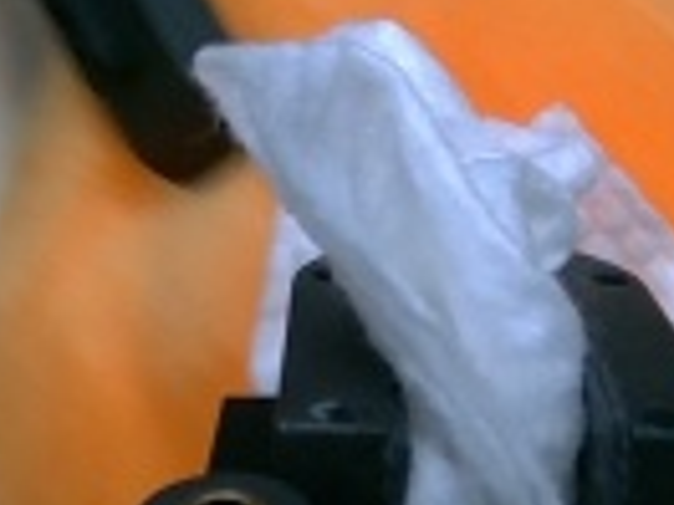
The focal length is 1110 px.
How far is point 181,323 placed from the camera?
0.109 m

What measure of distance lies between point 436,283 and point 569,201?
0.021 metres

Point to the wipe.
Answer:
(416, 181)

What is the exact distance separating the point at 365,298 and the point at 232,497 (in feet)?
0.070

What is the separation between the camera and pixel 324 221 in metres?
0.088

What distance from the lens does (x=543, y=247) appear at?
3.74 inches

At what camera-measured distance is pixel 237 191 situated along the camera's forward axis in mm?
121

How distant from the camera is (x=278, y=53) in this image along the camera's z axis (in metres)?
0.095

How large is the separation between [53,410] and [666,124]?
0.071m

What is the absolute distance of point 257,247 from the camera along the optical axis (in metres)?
0.114

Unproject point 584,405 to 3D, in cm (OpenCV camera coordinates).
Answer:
(1.8, 1.1, 8.3)

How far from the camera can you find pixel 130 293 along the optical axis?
11.2 centimetres

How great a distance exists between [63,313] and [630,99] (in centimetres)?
6.5

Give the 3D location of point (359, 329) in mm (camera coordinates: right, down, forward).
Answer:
(2, 6, 88)

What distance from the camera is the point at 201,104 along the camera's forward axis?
0.385 ft
